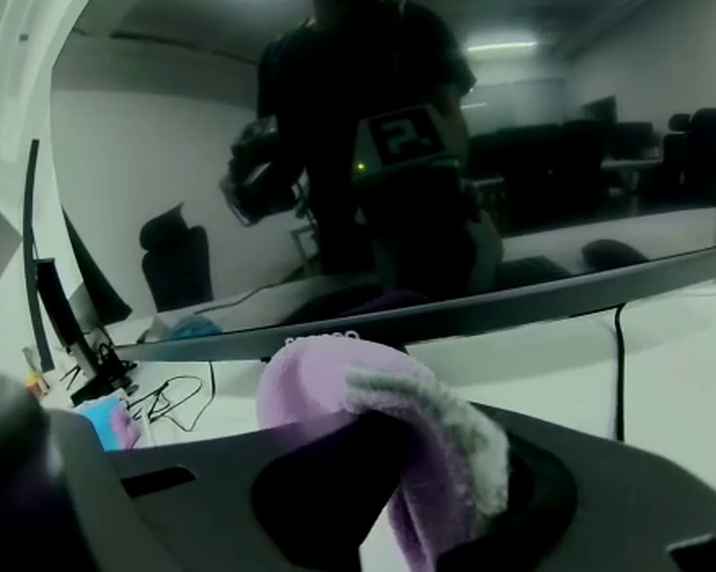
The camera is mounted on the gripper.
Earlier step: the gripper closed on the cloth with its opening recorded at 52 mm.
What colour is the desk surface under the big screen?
The desk surface is white.
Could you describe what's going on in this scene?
A dark gripper is holding a soft, fuzzy cloth in front of a large monitor on a white desk. The switched-off screen reflects a person in dark clothing and an office with chairs. Cables and another screen can be seen off to the left.
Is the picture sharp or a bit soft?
A bit soft and blurry.
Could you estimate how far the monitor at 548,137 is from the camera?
about 0.066 m
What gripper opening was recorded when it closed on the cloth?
52 mm.
